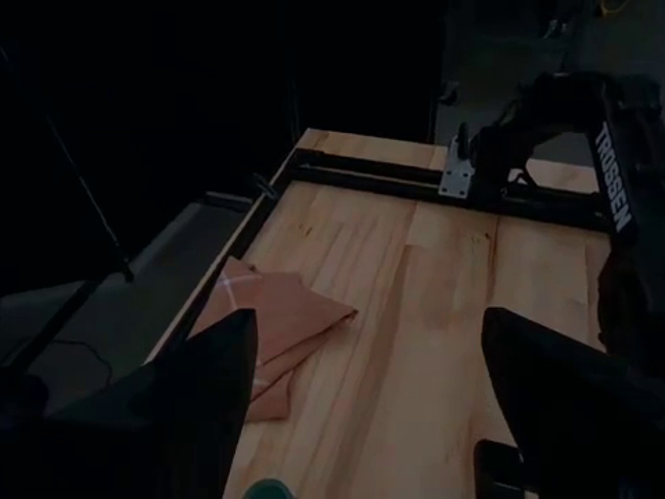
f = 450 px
Could you figure out which of the point at <622, 225> and the point at <366, 404> is farther away?
the point at <366, 404>

I wonder if the point at <455, 45> is further away from the camera than the point at <216, 444>. (yes/no)
yes

Depth of the point at <146, 258> from the viewer? Round it.
1.93 m

depth from camera for the point at <355, 137>
Round it.
0.98 m

How far is the point at <637, 147> from me, looking through this camera? Round it.
0.33 m

